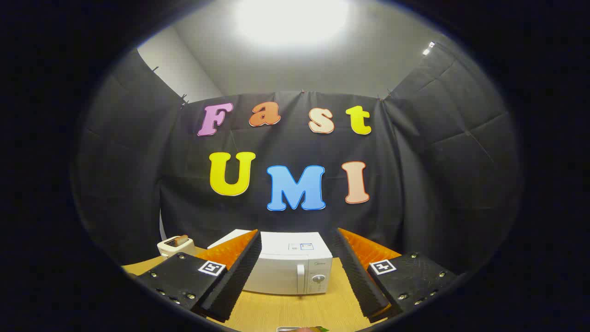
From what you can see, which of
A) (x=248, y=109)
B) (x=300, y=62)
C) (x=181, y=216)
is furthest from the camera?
(x=300, y=62)

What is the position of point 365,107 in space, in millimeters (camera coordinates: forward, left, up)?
(1086, -567, 629)

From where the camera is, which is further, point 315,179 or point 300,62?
point 300,62

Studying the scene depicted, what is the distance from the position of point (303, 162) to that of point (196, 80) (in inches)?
87.10

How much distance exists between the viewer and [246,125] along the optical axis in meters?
1.007

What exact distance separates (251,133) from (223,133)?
8.95 inches

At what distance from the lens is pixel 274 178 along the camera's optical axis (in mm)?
909

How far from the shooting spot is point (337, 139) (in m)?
1.004

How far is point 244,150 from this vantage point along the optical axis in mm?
954

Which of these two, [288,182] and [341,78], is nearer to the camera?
[288,182]

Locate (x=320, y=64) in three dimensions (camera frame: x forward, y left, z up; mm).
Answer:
(1738, -324, 1898)

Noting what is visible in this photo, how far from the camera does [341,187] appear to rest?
3.002ft

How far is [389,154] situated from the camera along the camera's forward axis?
90.1cm

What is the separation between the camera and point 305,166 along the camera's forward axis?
0.942 meters

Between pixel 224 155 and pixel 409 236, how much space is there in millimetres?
1327

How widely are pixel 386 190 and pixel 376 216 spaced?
20.3cm

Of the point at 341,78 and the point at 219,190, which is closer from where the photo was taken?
the point at 219,190

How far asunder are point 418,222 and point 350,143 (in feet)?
2.476

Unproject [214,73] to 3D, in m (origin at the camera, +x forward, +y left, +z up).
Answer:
(1.730, 1.464, 1.967)

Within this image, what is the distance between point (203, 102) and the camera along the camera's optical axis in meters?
1.058

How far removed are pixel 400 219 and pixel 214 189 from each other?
1.209 metres

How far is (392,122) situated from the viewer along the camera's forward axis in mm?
958

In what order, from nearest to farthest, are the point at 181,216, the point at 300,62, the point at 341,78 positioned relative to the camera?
the point at 181,216 → the point at 300,62 → the point at 341,78
